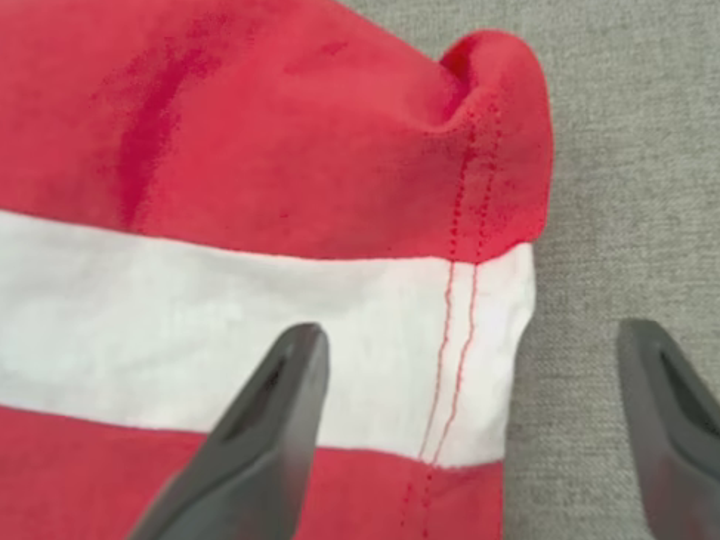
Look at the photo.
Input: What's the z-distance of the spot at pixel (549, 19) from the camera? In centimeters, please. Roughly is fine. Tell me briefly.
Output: About 19 centimetres from the camera.
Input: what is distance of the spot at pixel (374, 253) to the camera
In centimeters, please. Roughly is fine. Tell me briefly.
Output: 14 centimetres or so.
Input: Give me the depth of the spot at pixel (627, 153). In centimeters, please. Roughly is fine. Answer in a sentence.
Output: That's 17 centimetres.
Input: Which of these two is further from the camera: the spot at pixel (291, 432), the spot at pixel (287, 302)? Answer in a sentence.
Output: The spot at pixel (287, 302) is further.
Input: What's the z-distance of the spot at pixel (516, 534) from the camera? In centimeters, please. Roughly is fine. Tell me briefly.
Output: Looks like 14 centimetres.
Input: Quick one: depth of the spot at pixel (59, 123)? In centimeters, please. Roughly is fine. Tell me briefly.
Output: 14 centimetres or so.
